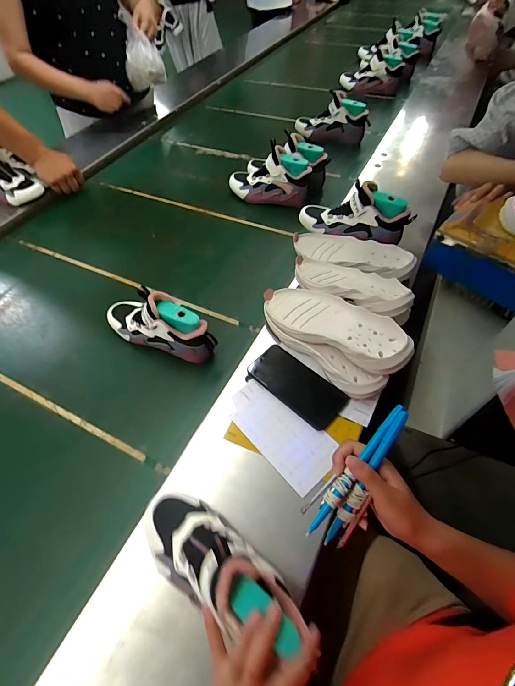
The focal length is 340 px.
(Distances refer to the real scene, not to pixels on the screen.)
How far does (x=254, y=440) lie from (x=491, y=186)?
619 mm

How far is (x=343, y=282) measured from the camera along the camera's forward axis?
0.66 m

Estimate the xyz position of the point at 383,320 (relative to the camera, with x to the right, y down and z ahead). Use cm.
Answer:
(20.1, -3.5, 53.3)

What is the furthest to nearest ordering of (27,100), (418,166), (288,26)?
(288,26) > (27,100) > (418,166)

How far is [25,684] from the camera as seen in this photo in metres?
0.39

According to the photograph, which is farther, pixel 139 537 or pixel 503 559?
pixel 139 537

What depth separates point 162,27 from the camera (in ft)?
6.92

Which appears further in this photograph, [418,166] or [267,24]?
[267,24]

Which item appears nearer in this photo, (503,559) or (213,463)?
(503,559)

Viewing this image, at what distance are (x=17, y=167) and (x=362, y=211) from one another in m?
0.93

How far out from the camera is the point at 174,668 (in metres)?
0.37

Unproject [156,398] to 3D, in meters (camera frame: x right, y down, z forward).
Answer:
(-0.182, 0.101, 0.606)

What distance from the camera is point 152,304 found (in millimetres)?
567

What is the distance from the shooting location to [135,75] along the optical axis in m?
1.08

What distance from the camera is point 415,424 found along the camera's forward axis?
24.30 inches

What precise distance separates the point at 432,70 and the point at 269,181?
91.1 cm

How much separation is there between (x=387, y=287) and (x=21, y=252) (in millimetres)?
873

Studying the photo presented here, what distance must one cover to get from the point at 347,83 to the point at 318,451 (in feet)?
4.42

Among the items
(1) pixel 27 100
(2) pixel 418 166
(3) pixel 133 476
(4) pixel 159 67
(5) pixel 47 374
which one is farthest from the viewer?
(1) pixel 27 100

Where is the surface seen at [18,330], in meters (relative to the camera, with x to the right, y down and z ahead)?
(-0.505, -0.026, 0.716)

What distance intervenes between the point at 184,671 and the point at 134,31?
1.49 metres

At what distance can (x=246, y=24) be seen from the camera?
1984 millimetres

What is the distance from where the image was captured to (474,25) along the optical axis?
1165 mm
